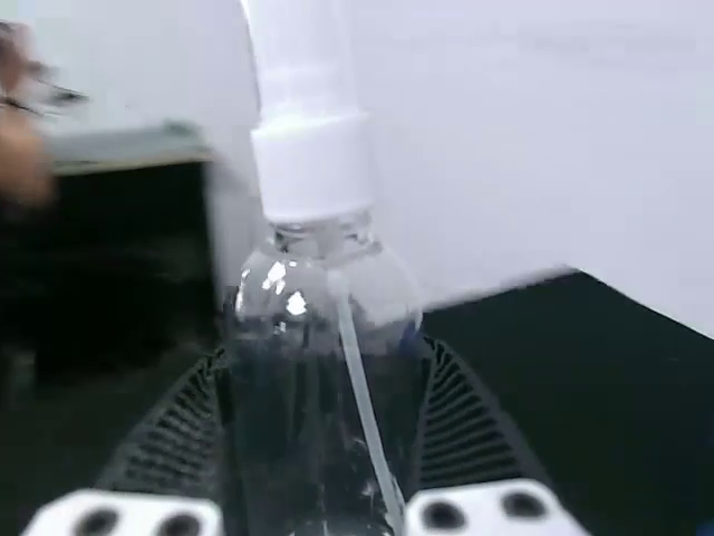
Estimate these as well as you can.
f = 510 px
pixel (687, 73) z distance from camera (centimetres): 42
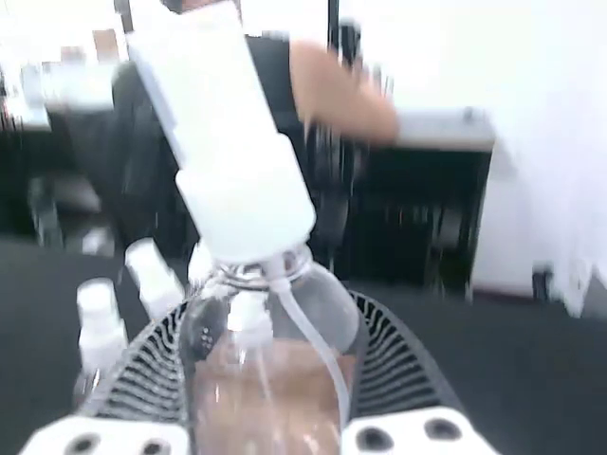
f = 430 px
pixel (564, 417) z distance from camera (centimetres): 31
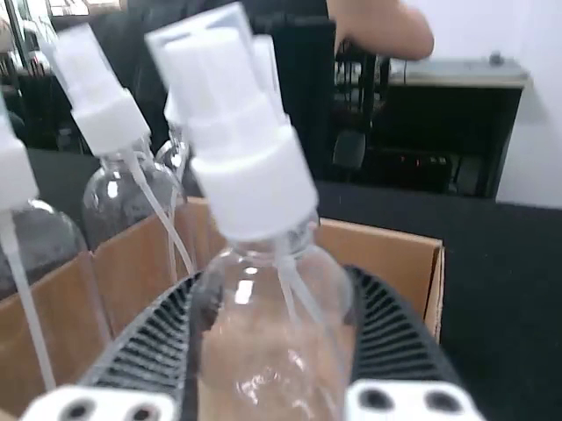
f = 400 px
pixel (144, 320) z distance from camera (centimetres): 10
